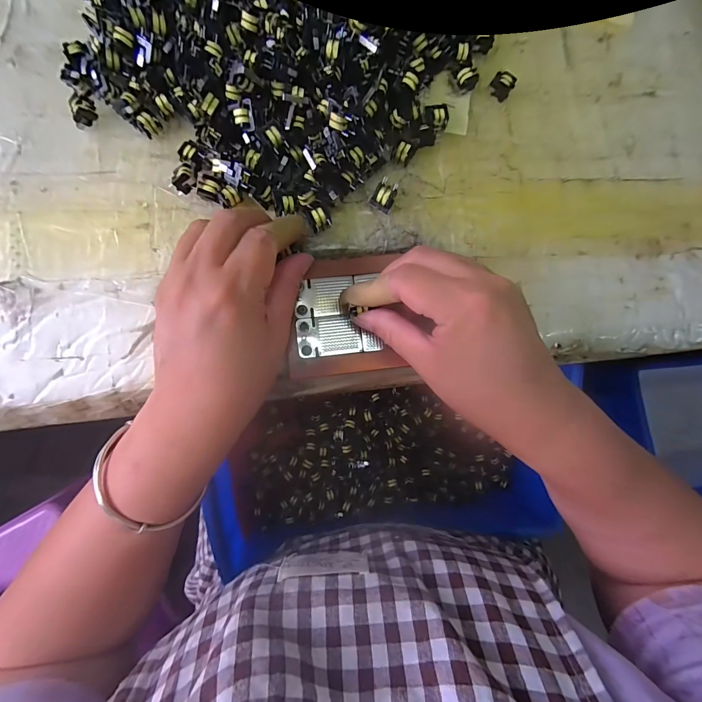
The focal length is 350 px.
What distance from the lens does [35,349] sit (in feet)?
0.688

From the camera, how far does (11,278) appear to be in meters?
0.210

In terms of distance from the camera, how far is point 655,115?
26.6cm

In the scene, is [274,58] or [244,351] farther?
[274,58]

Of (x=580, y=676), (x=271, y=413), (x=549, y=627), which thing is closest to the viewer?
(x=580, y=676)

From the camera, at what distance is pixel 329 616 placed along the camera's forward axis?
18.4 cm

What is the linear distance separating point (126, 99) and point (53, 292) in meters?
0.128

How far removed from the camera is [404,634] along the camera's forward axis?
0.176 m

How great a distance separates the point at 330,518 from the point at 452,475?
0.142m

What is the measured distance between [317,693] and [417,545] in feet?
0.325

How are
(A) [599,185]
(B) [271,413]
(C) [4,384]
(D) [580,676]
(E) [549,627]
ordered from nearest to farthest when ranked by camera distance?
(D) [580,676]
(E) [549,627]
(C) [4,384]
(A) [599,185]
(B) [271,413]

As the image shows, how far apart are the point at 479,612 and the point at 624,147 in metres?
0.331

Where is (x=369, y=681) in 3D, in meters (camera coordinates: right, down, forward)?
(0.009, 0.157, 0.165)

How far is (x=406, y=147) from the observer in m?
0.226

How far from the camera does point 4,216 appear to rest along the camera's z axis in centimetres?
21.3

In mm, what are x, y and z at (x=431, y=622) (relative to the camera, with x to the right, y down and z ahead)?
(41, 137, 175)

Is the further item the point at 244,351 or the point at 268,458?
the point at 268,458

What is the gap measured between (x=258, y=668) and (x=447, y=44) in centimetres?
37.3

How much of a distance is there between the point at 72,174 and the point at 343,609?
0.308m

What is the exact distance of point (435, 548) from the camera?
0.227 meters

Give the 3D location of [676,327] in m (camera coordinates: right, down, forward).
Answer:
(0.244, -0.017, 0.259)

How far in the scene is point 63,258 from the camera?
21.4 centimetres
